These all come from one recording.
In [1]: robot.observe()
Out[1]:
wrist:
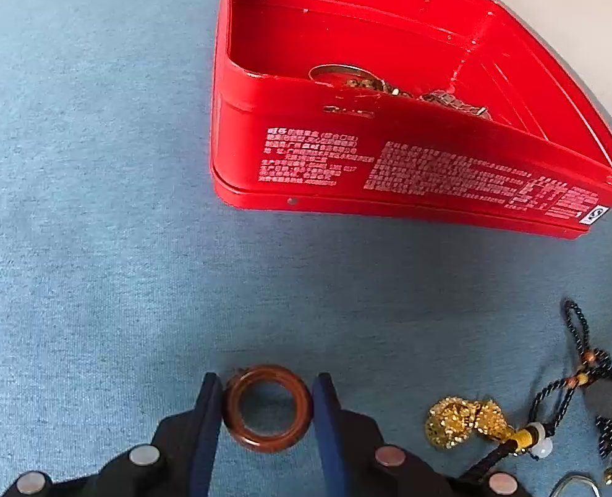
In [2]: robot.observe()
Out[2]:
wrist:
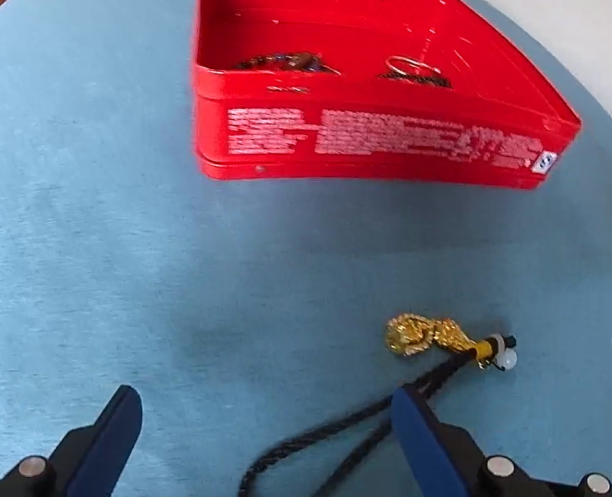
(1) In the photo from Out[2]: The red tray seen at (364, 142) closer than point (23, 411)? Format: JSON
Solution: {"value": false}
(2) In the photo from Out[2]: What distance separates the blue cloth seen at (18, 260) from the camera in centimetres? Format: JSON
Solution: {"value_cm": 15.3}
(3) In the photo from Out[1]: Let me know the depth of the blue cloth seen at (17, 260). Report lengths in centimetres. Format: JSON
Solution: {"value_cm": 12.3}
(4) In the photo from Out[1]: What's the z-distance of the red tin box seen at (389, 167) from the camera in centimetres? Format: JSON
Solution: {"value_cm": 14.8}
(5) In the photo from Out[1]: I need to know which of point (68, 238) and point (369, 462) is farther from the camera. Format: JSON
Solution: {"value": "point (68, 238)"}
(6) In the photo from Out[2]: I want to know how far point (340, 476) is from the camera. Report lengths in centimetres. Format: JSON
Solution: {"value_cm": 12.5}
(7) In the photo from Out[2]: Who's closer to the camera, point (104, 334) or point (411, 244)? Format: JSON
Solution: {"value": "point (104, 334)"}
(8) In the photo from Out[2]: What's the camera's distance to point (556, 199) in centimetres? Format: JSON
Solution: {"value_cm": 25.8}
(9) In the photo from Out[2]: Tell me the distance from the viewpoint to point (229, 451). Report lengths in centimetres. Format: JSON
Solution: {"value_cm": 12.5}
